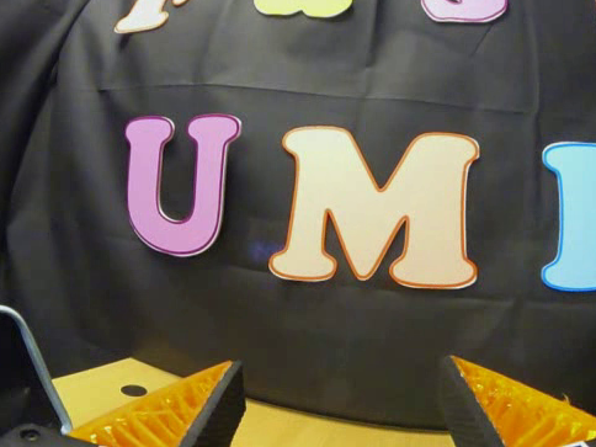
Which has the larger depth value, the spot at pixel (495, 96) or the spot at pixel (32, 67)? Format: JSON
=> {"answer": "spot at pixel (32, 67)"}
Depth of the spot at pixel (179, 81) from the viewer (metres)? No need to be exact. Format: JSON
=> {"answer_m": 0.81}
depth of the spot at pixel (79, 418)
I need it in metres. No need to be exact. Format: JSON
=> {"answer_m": 0.56}
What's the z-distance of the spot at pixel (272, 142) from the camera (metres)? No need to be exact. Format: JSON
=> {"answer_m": 0.74}
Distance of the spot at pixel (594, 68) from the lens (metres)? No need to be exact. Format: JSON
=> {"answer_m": 0.59}
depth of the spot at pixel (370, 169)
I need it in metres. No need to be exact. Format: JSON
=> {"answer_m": 0.70}
